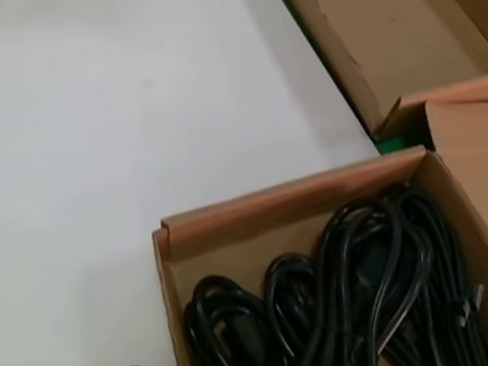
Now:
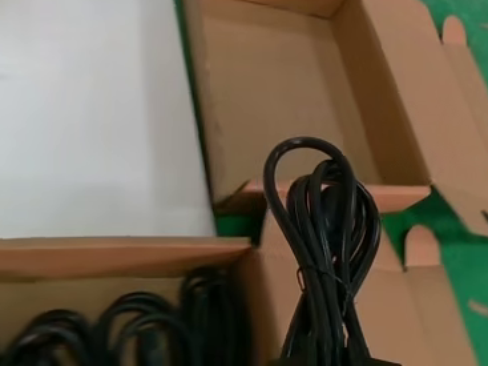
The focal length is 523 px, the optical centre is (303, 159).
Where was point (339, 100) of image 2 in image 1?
[442, 7]
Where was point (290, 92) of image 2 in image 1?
[395, 14]
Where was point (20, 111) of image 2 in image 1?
[180, 104]
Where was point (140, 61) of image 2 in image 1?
[257, 30]
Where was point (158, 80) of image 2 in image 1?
[279, 41]
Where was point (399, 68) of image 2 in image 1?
out of view
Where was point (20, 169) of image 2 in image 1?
[201, 151]
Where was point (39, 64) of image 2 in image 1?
[178, 60]
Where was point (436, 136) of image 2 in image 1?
out of view
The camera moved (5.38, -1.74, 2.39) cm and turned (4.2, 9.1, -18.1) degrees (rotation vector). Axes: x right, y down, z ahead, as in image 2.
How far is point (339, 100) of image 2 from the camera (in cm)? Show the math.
Match in image 1: (442, 7)
Lens distortion: small
Corrected for the turn = (442, 7) rotated by (-4.2, -9.1, 18.1) degrees = (388, 87)
Parallax in x = 388 − 339 = 49 px
Pixels from centre = 388 − 303 = 85 px
Depth = (focal length × move right − pixels from centre × move ahead) / parallax = (523 × 5.38 − 85 × 2.39) / 49 = (2813.74 − 203.15) / 49 = 2610.59 / 49 = 53.3 cm
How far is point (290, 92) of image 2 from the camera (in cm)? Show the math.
Match in image 1: (395, 14)
Lens distortion: small
Corrected for the turn = (395, 14) rotated by (-4.2, -9.1, 18.1) degrees = (344, 78)
Parallax in x = 344 − 290 = 54 px
Pixels from centre = 344 − 303 = 41 px
Depth = (focal length × move right − pixels from centre × move ahead) / parallax = (523 × 5.38 − 41 × 2.39) / 54 = (2813.74 − 97.99) / 54 = 2715.75 / 54 = 50.3 cm
